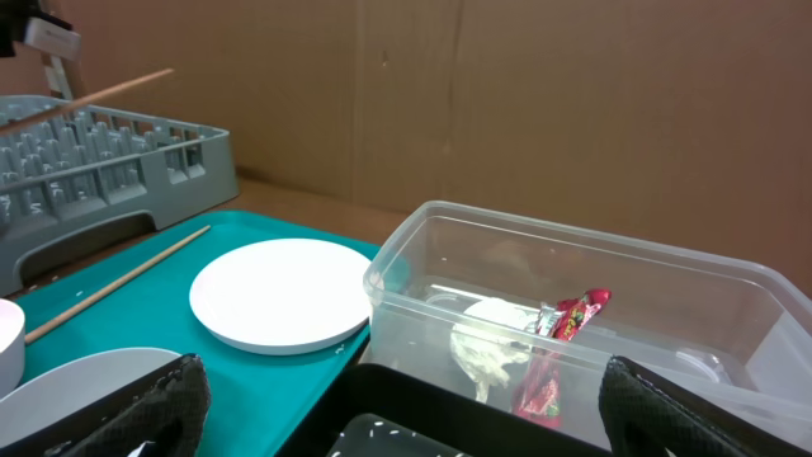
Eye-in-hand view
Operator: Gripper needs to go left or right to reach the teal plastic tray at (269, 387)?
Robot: left
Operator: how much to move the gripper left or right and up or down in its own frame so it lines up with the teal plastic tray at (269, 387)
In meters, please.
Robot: left 0.104, down 0.174
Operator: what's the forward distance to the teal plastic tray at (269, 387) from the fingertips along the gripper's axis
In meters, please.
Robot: 0.165
